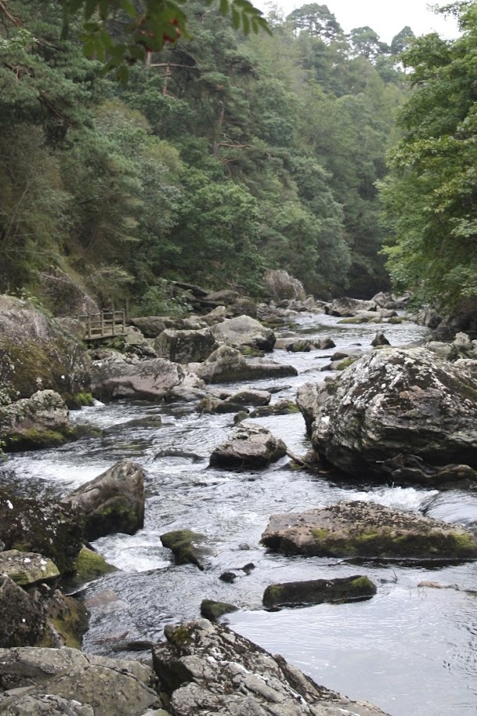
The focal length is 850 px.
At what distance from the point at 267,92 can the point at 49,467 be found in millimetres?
49549

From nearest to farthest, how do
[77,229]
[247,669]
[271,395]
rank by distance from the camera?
[247,669] < [271,395] < [77,229]

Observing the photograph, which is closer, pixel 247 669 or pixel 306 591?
pixel 247 669

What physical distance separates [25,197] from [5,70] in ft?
15.0

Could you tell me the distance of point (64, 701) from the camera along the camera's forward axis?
4505 millimetres

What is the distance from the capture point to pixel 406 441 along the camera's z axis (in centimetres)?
1160

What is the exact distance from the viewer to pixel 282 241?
49.3 metres

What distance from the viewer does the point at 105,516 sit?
381 inches

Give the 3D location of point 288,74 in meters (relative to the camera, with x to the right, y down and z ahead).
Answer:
(4.37, -24.84, 72.51)

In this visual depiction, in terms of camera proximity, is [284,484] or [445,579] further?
[284,484]

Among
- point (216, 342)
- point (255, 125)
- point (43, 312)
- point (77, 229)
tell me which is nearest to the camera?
point (43, 312)

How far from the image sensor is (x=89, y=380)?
18.9 m

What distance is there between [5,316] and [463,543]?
35.8ft

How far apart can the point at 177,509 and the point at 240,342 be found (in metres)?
16.4

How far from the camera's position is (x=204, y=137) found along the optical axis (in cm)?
4776

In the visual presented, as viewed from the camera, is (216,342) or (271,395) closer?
(271,395)

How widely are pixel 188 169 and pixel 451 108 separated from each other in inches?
726

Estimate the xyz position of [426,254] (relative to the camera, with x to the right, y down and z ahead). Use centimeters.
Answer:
(532, -291, 2368)

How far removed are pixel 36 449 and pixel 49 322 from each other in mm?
4042

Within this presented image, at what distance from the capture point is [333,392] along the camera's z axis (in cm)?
1287

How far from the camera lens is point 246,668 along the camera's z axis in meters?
5.14

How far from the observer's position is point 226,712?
4.62 m

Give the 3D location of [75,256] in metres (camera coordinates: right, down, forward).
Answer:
(-5.69, -3.57, 30.07)
